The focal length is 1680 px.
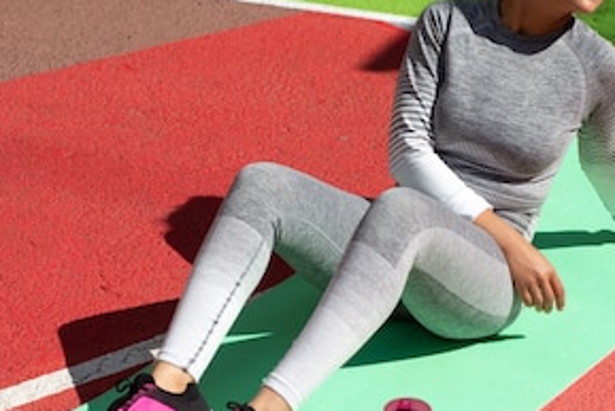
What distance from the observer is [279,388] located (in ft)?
14.8

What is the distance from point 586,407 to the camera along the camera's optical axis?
16.3ft

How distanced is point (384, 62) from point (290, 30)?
1.96 feet

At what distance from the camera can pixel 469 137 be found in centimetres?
504

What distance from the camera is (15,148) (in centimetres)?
672

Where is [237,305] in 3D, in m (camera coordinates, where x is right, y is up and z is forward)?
(-0.20, -0.28, 4.71)

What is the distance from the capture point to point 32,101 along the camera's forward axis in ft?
23.6

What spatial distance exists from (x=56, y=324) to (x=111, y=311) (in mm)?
191

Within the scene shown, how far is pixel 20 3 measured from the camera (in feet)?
27.3

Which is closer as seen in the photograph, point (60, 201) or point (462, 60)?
point (462, 60)

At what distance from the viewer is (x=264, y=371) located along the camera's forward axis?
5.10m

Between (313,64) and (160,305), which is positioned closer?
(160,305)

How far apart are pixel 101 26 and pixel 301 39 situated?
3.21 feet

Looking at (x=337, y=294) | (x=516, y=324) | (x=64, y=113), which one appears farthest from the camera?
(x=64, y=113)

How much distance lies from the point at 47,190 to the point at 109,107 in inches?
32.2

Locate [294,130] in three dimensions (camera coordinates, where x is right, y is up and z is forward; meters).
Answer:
(-0.05, 0.30, 6.85)

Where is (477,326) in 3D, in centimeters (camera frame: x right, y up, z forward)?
(51, -37, 507)

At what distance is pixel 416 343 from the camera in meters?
5.25

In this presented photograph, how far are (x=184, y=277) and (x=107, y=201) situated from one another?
67 cm

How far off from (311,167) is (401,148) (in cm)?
156

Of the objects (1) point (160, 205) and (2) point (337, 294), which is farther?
(1) point (160, 205)

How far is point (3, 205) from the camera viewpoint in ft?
20.6

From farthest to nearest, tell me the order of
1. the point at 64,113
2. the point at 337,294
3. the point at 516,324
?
1. the point at 64,113
2. the point at 516,324
3. the point at 337,294
